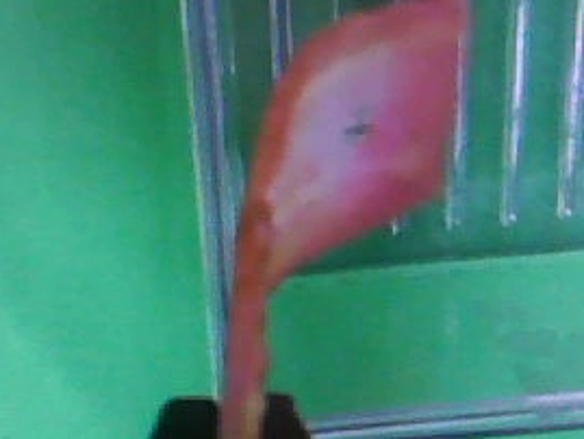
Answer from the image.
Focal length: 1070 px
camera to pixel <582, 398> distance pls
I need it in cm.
18.2 centimeters.
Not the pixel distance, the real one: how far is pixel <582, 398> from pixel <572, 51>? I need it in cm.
6.5 centimeters.
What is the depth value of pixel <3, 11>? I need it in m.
0.188 meters.
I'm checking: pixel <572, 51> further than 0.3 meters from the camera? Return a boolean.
False
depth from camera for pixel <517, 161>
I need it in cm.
21.2 centimeters.
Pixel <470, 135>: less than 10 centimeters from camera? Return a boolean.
False
